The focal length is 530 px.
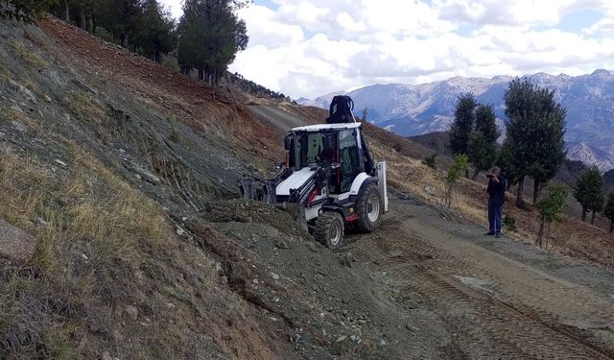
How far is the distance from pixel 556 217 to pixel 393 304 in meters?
14.2

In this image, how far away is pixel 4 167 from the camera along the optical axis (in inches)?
213

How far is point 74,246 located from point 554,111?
3967 centimetres

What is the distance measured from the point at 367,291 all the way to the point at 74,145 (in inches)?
201

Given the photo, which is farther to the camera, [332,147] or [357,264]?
[332,147]

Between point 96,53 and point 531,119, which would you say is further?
point 531,119

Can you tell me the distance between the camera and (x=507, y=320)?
8.03 metres

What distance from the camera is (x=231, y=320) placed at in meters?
5.23

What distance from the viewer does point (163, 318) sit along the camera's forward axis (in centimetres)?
444

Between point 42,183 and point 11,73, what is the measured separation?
237 inches

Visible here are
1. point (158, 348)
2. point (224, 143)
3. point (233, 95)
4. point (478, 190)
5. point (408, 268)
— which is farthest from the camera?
point (233, 95)

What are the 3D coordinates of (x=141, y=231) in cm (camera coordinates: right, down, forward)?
(-174, 55, 556)

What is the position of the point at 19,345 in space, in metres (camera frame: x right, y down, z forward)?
(-1.74, 1.00, 3.19)

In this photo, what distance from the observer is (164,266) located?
17.3ft

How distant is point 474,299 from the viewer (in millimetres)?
8930

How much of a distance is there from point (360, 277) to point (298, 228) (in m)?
1.64

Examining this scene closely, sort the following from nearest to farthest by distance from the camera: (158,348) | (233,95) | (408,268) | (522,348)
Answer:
(158,348) → (522,348) → (408,268) → (233,95)

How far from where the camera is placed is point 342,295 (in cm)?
773

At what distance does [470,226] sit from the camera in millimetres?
15391

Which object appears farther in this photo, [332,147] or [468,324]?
[332,147]

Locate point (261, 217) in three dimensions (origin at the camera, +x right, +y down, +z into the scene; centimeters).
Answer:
(-83, 68, 962)

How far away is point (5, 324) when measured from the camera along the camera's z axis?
10.6 feet

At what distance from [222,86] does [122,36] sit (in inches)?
493
